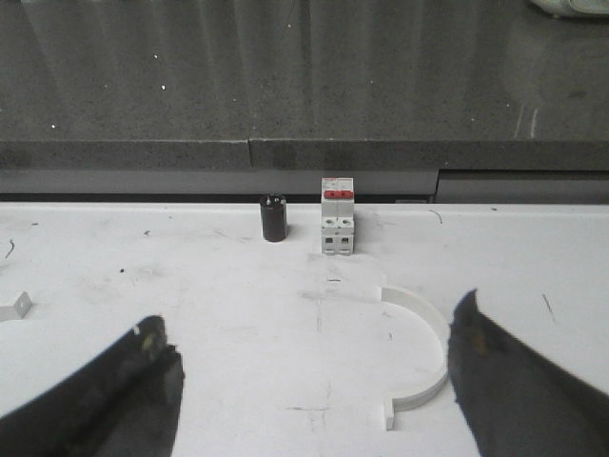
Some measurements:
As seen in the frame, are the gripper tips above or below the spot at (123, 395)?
above
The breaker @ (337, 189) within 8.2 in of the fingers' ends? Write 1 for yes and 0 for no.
0
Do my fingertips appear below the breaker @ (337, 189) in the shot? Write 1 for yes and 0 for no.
1
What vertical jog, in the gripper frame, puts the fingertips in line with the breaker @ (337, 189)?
down by 3.1 in
